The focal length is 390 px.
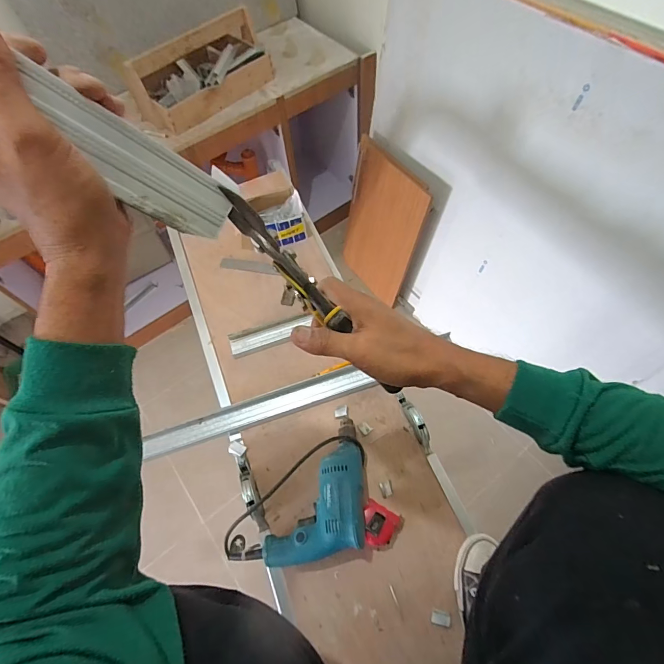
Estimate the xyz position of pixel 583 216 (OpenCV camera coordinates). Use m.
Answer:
(0.718, -0.330, 1.104)

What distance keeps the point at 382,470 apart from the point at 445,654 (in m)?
0.269

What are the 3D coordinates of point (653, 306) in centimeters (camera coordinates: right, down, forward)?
(87.2, -6.8, 104.8)

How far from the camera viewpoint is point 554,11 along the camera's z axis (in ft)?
3.083

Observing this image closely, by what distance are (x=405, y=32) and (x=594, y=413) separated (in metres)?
1.347

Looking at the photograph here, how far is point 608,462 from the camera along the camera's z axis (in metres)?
0.292

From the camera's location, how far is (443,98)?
1239 mm

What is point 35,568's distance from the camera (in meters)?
0.239

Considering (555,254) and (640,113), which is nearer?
(640,113)

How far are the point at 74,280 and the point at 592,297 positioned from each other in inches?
53.22

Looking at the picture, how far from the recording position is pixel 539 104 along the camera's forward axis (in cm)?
103.6

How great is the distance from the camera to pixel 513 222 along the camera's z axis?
4.232ft

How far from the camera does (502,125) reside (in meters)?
1.150

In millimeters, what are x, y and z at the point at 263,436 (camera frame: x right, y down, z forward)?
(-132, 201, 742)

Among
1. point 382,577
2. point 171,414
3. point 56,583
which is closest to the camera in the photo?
point 56,583

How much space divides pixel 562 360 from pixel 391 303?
2.485 feet

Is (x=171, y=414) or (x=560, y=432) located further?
(x=171, y=414)

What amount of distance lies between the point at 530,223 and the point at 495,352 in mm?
547

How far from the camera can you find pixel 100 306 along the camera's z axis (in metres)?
0.269

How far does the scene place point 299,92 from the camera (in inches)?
56.08

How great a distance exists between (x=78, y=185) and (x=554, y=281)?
4.488 ft

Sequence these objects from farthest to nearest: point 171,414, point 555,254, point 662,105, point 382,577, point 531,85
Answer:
1. point 171,414
2. point 555,254
3. point 531,85
4. point 662,105
5. point 382,577

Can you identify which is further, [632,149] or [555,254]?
[555,254]
